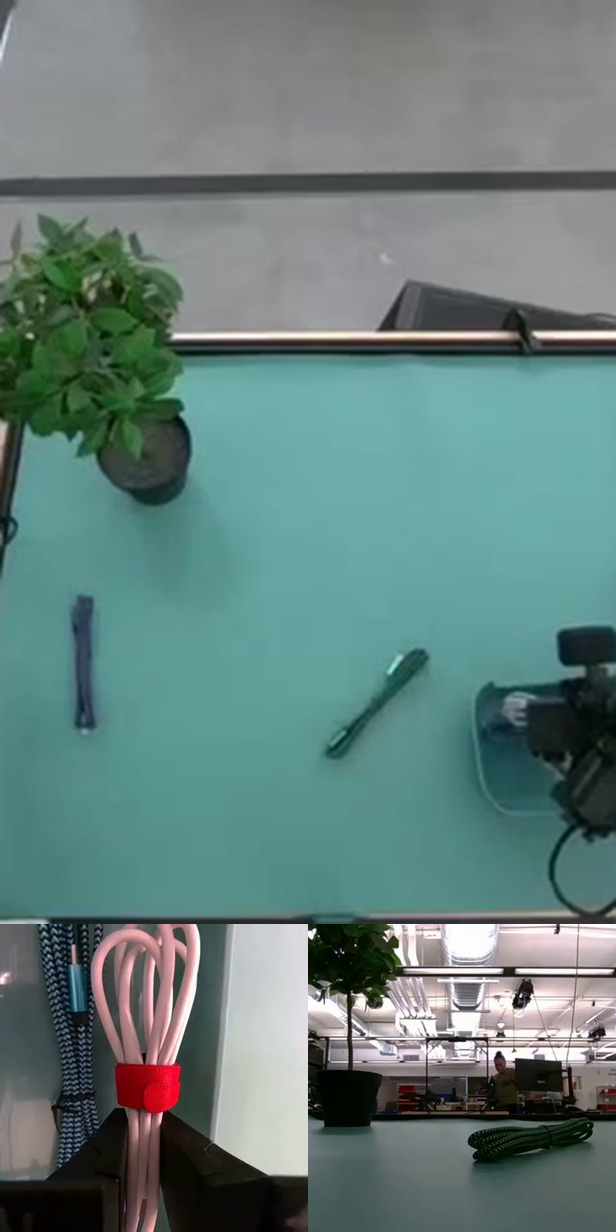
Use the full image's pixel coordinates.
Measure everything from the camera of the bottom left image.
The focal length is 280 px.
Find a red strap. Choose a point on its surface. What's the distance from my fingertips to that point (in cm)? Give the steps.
Where the fingertips would meet: pixel (145, 1124), depth: about 10.9 cm
Red strap: pixel (146, 1085), depth: about 8.3 cm
Ahead = object depth - fingertip depth = 8.3 - 10.9 = -2.6 cm
Right of the fingertips: about -0.2 cm
Down from the fingertips: about -1.6 cm
Distance = sqrt(ahead^2 + right^2 + down^2) = sqrt((-2.6)^2 + (-0.2)^2 + (-1.6)^2) = 3.1 cm
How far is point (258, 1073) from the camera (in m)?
0.168
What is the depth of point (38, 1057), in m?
0.132
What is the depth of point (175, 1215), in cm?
7.7
